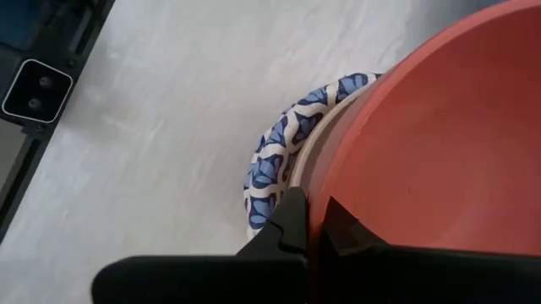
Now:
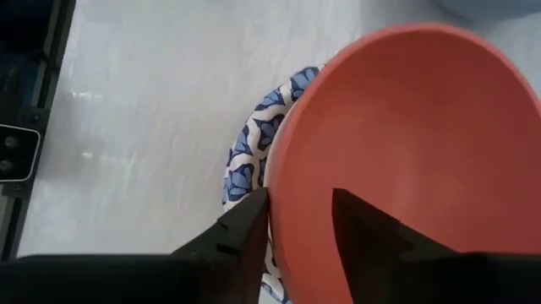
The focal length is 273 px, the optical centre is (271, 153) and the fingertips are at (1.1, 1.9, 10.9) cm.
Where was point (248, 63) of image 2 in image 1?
[291, 56]
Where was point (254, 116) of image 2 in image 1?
[295, 110]
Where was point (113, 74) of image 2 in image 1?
[154, 40]
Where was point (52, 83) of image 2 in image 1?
[94, 33]
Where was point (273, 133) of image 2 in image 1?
[309, 129]
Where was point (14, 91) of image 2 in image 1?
[58, 32]
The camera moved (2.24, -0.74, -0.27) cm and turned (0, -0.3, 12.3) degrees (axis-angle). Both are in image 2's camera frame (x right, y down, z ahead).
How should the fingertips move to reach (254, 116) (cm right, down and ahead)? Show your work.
Match in image 1: (295, 110)
Lens distortion: small
With the camera's turn undone = (295, 110) rotated by (0, 0.3, -12.3) degrees = (287, 106)
Parallax in x = 287 - 254 = 33 px
Pixels from centre = 287 - 271 = 16 px
Depth = (focal length * move right - pixels from centre * move ahead) / parallax = (273 * 2.24 - 16 * (-0.27)) / 33 = (611.52 - (-4.32)) / 33 = 615.84 / 33 = 18.7 cm
Right of the camera = (x - centre x) * depth / focal length = (254 - 271) * 18.7 / 273 = -1.2 cm
Down from the camera = (y - centre y) * depth / focal length = (116 - 153) * 18.7 / 273 = -2.5 cm
Offset = (right, down, depth) - fingertips = (-1.2, -2.5, 18.7) - (1.1, 1.9, 10.9) = (-2.3, -4.4, 7.8) cm
Between the fingers? no
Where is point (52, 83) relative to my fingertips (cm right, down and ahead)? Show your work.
Match in image 1: (94, 33)
Lens distortion: small
With the camera's turn undone = (94, 33) rotated by (0, 0.3, -12.3) degrees = (75, 74)
Parallax in x = 75 - 52 = 23 px
Pixels from centre = 75 - 271 = -196 px
Depth = (focal length * move right - pixels from centre * move ahead) / parallax = (273 * 2.24 - (-196) * (-0.27)) / 23 = (611.52 - 52.92) / 23 = 558.6 / 23 = 24.3 cm
Right of the camera: about -19.8 cm
Down from the camera: about -6.3 cm
Offset = (right, down, depth) - fingertips = (-19.8, -6.3, 24.3) - (1.1, 1.9, 10.9) = (-20.9, -8.2, 13.4) cm
Between the fingers? no
